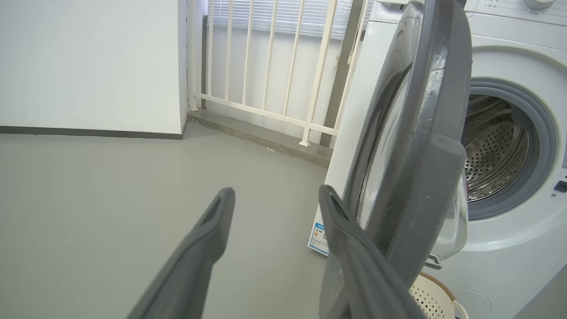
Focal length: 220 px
(1) What's the as-the-crow-flies distance from the white wall at (x=89, y=62) to pixel (x=230, y=60)? Give it in cm.
Solution: 75.4 cm.
(2) What's the range from the camera to the white railing at (x=266, y=67)? Give it in cm.
Solution: 131.5 cm.
(3) Please tell me the depth of the white wall at (x=89, y=62) as seen from the camera. Give it in cm.
Solution: 107.7 cm.
(4) Could you tell me how far apart the white railing at (x=266, y=67) and pixel (x=117, y=168) really are? Give it in cm.
Solution: 96.0 cm.
(5) Guess how far pixel (x=282, y=152) is from the lens. Give it in cm.
Solution: 142.4 cm.
